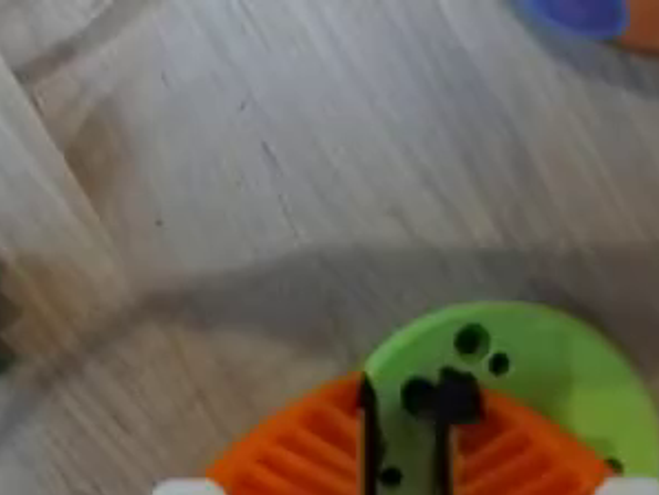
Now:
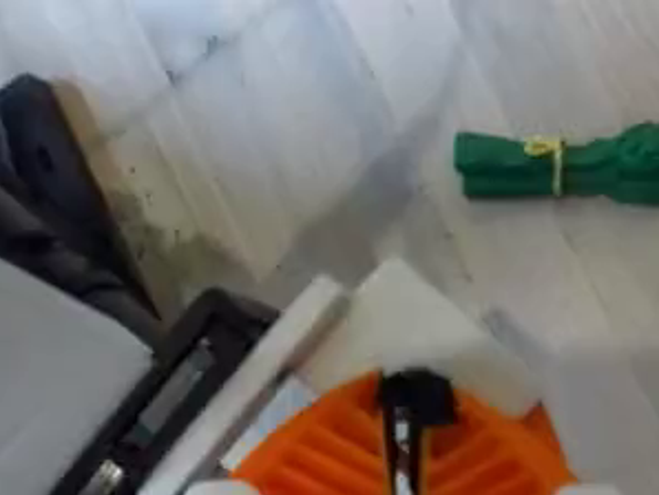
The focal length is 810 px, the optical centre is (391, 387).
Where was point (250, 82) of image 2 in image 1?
out of view
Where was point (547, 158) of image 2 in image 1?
out of view
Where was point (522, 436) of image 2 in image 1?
on the gripper
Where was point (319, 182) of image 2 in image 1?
out of view
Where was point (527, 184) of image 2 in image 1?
out of view
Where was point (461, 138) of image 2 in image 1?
out of view
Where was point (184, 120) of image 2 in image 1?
out of view
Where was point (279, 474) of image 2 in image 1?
on the gripper
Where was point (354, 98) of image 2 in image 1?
out of view
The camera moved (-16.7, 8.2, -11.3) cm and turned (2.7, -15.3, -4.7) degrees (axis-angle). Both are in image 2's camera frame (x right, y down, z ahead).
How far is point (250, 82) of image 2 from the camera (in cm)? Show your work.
In image 1: out of view, so can't triangulate
Estimated depth ≈ 39.6 cm
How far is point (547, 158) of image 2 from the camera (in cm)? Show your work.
In image 1: out of view, so can't triangulate
Estimated depth ≈ 34.1 cm
